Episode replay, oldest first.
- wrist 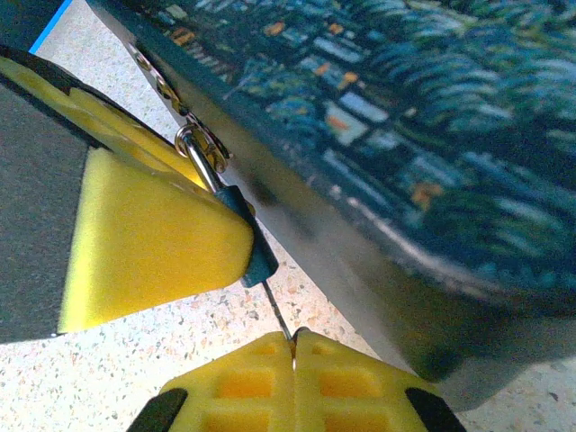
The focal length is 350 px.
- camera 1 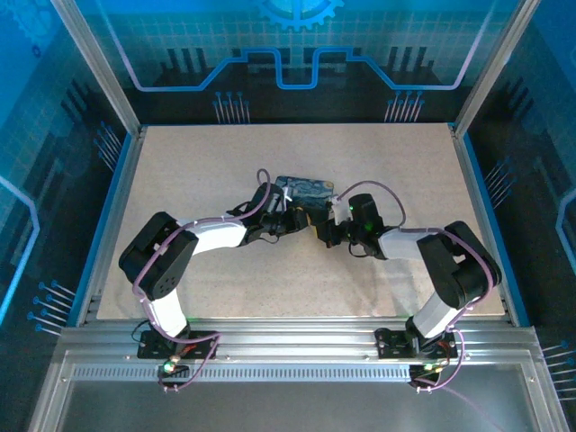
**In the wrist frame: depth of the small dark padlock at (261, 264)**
Looks like 8.6 cm.

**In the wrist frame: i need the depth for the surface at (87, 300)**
It's about 6.4 cm away.

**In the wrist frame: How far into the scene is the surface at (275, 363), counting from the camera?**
I'd say 7.3 cm.

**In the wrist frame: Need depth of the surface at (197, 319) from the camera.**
17.5 cm or so.

